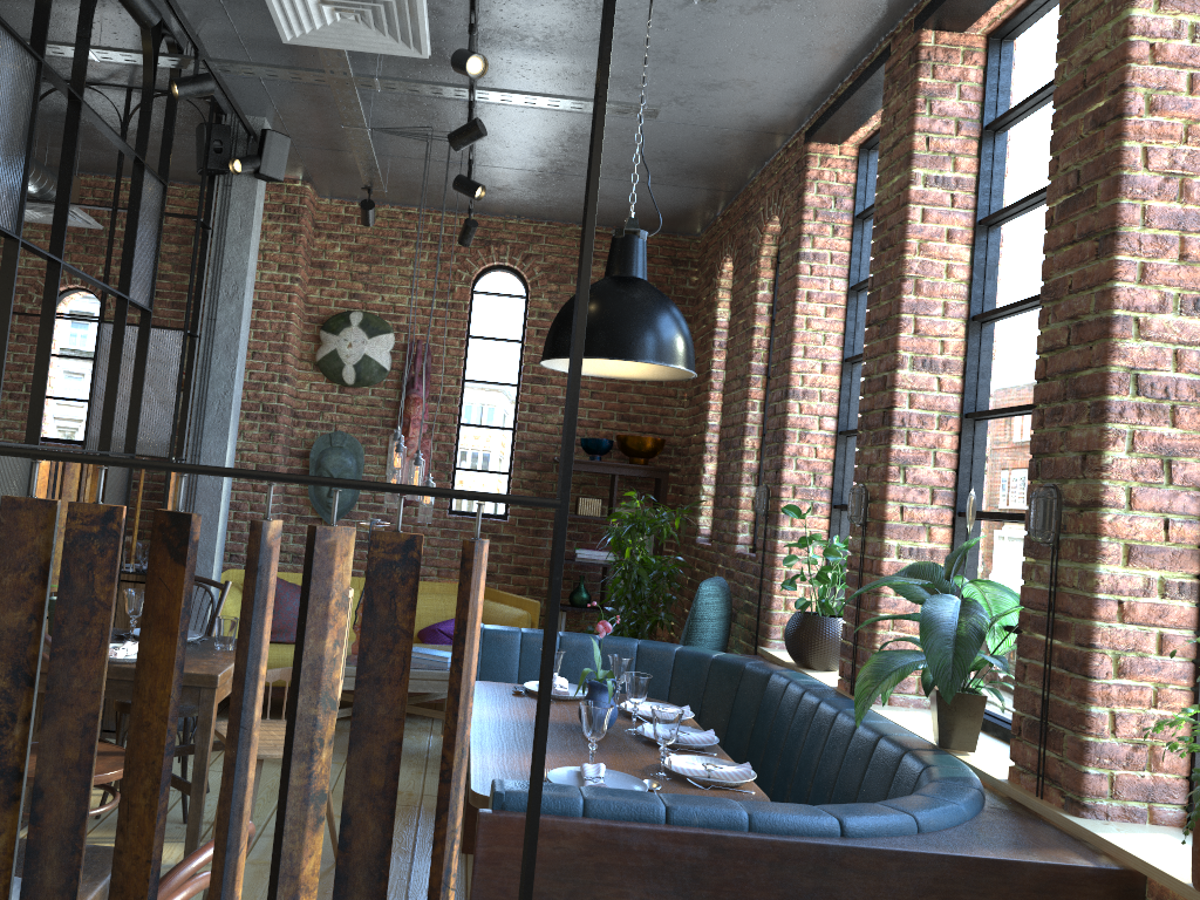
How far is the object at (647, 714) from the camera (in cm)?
378.2
